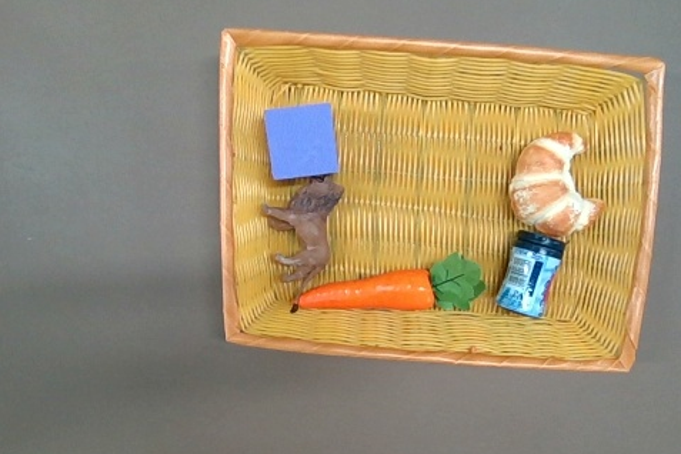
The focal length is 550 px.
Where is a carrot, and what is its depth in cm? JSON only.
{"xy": [451, 283], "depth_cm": 54.0}
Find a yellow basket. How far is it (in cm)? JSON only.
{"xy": [436, 116], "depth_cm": 54.4}
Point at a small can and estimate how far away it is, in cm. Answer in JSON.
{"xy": [537, 251], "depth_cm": 52.6}
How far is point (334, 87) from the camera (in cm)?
53.4
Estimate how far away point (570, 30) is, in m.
0.536
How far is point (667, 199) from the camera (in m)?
0.558
